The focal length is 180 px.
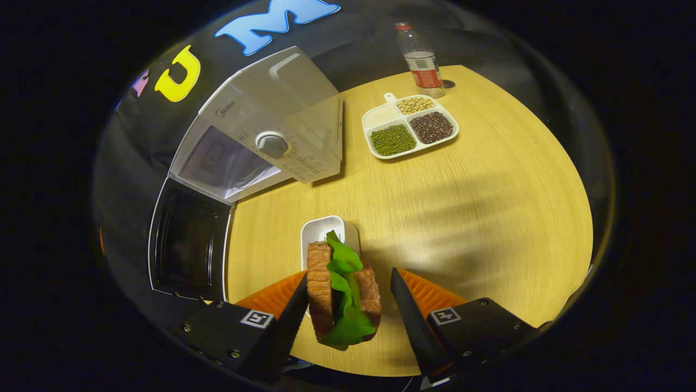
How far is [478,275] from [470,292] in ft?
0.082

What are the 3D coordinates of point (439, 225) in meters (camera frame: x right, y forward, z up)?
(0.109, 0.188, -0.035)

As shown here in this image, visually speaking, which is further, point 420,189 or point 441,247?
point 420,189

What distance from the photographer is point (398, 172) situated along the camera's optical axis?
0.792 ft

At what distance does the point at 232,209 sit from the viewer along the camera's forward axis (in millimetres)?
442

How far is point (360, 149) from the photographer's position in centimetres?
29.7

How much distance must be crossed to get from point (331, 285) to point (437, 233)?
14.3 centimetres

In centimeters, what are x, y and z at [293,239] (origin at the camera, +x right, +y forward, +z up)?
(-10.1, 29.4, -8.1)

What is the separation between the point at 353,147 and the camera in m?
0.308

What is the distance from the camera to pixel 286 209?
331 millimetres

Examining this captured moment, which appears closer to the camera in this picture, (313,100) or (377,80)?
(313,100)

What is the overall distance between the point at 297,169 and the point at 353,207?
108mm

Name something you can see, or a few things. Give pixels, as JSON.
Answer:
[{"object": "small white dish", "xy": [326, 228]}, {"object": "sandwich", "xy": [343, 296]}]

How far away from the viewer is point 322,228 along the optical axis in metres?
0.245

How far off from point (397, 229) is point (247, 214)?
38.3cm

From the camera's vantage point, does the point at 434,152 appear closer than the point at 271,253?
Yes

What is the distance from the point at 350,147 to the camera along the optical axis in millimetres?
312

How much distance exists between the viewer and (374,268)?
8.11 inches
